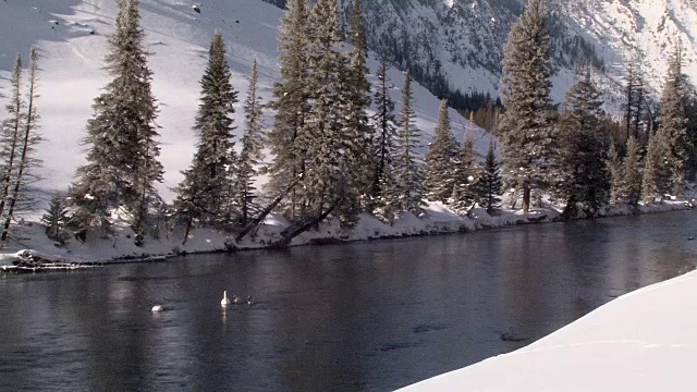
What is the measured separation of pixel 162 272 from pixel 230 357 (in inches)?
688

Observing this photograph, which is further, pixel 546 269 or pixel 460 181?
pixel 460 181

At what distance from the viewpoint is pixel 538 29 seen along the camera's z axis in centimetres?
7488

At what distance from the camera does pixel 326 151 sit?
2115 inches

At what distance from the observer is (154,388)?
60.2ft

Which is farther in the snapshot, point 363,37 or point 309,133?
point 363,37

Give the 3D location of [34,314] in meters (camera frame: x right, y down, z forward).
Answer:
(-11.70, 4.40, 26.88)

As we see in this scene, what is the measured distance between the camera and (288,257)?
4456cm

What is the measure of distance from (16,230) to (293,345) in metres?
24.6

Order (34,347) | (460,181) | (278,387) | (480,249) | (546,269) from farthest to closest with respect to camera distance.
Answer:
1. (460,181)
2. (480,249)
3. (546,269)
4. (34,347)
5. (278,387)

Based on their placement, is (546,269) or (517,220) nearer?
(546,269)

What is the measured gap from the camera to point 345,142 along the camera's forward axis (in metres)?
54.9

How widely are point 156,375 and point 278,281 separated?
1516cm

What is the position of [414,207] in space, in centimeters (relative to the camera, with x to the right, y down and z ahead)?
(558, 97, 6116)

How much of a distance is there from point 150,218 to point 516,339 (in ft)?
99.5

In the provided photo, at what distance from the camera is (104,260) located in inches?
1629

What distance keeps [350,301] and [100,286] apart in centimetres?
1178

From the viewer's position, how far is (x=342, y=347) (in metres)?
22.2

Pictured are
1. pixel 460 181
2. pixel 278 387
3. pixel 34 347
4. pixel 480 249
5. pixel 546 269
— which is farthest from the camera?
pixel 460 181

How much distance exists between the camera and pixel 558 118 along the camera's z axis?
74562 millimetres

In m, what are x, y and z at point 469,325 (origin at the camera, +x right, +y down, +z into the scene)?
(4.19, 4.45, 24.89)

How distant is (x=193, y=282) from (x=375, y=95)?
1506 inches

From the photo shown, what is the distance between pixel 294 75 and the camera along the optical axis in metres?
56.7
